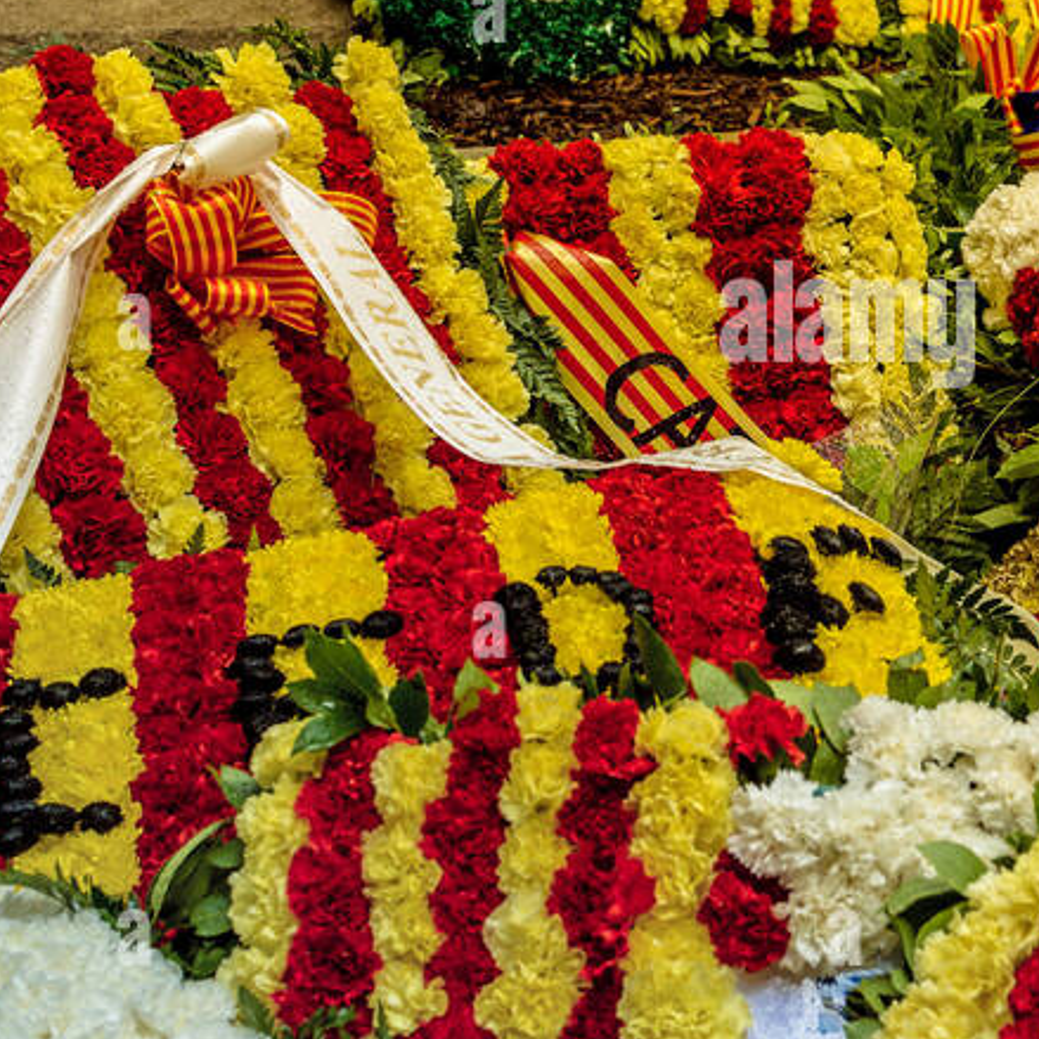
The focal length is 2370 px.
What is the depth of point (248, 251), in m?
2.88
